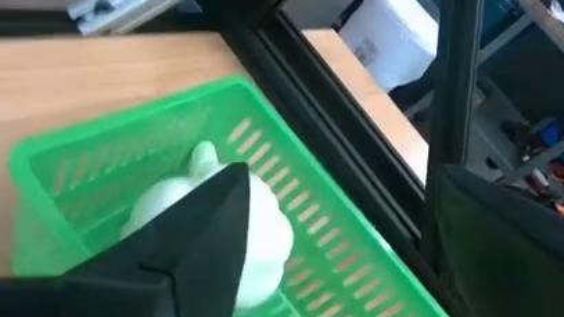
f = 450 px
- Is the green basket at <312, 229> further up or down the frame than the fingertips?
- down
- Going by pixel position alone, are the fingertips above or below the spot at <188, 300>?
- above
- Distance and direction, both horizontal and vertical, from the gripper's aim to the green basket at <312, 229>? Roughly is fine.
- 0 inches left, then 3 inches down
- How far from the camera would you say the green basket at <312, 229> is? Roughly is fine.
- 8 inches
